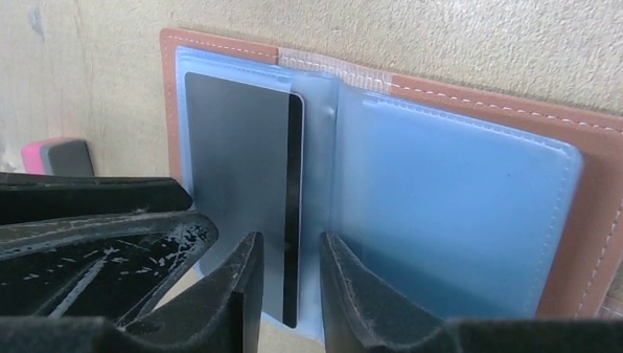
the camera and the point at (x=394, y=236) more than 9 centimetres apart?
yes
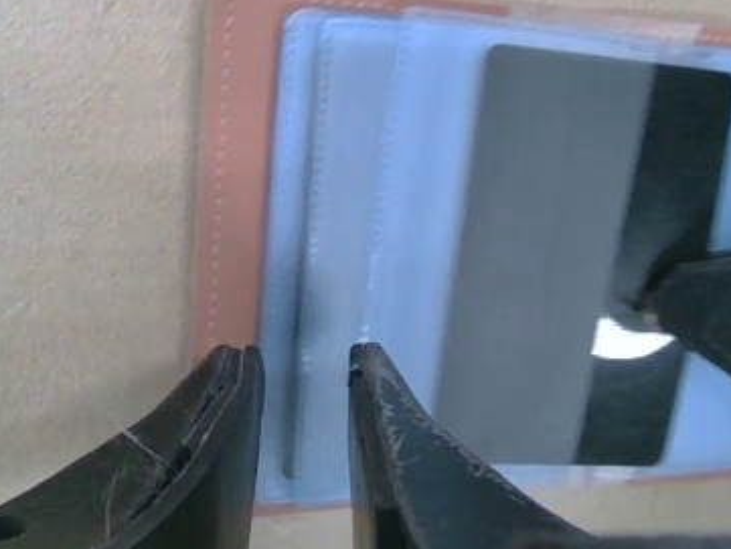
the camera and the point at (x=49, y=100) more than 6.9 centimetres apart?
yes
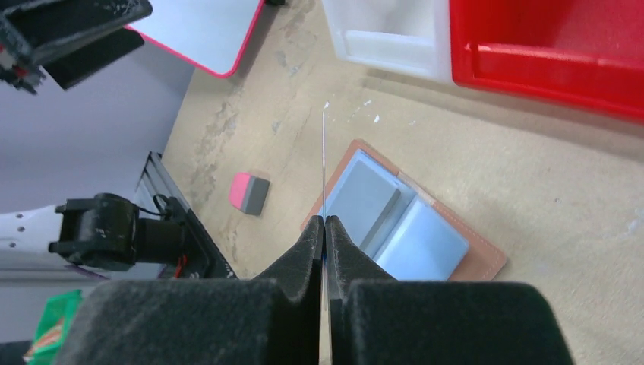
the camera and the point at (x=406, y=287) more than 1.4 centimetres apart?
yes
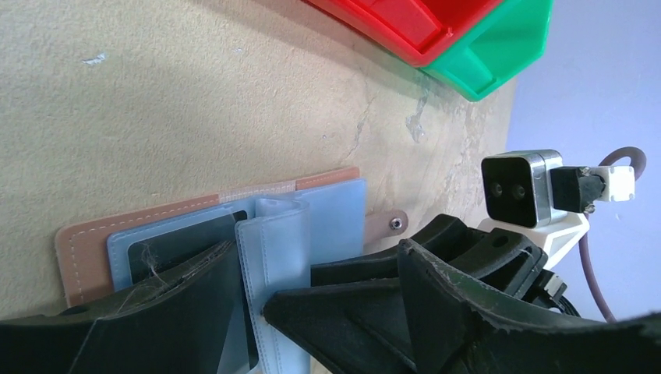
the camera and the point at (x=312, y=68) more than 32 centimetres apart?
no
